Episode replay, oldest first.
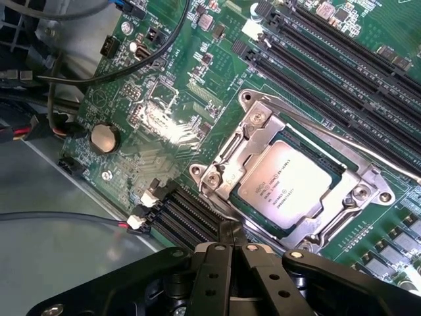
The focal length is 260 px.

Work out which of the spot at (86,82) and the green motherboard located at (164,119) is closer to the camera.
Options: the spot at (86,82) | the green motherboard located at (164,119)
the spot at (86,82)
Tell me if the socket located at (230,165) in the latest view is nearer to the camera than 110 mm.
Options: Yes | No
No
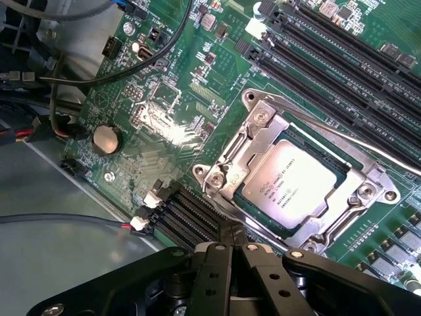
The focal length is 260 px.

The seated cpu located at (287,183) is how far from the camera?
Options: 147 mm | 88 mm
147 mm
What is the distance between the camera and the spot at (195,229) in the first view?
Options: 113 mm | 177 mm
177 mm
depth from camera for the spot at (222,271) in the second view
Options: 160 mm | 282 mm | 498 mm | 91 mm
91 mm
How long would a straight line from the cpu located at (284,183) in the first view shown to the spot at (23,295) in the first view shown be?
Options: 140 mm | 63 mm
140 mm
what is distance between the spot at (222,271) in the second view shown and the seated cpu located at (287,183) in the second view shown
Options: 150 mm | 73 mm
73 mm
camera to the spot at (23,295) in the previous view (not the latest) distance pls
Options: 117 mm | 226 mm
117 mm
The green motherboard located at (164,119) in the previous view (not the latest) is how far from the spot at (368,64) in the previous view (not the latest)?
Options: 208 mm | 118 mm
118 mm
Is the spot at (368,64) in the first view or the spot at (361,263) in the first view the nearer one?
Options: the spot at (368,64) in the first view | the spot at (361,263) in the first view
the spot at (368,64) in the first view
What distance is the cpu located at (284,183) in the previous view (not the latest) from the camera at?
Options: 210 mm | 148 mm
148 mm
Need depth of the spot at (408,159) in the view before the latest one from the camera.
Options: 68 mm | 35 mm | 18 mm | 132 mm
132 mm
